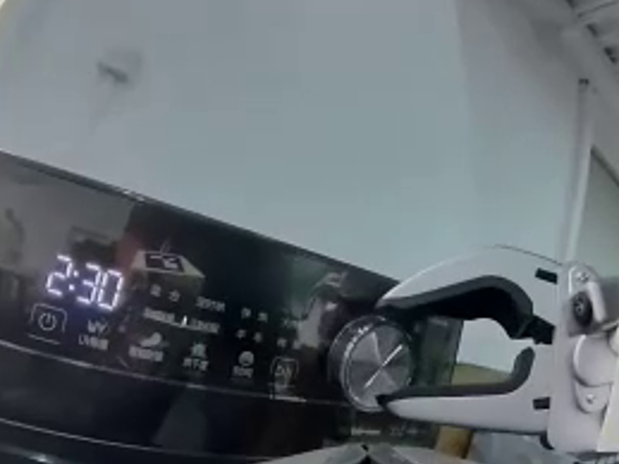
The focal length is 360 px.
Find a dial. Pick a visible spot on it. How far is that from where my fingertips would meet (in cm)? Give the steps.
Where the fingertips would meet: at (385, 432), depth ~ 11.0 cm
Dial: at (369, 355), depth ~ 22.2 cm
Ahead = object depth - fingertip depth = 22.2 - 11.0 = 11.2 cm
Right of the fingertips ~ -0.3 cm
Down from the fingertips ~ 0.2 cm
Total distance = sqrt(ahead**2 + right**2 + down**2) = sqrt(11.2**2 + (-0.3)**2 + 0.2**2) = 11.2 cm
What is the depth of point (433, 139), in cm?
127.0
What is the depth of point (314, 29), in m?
1.009
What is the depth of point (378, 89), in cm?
114.1
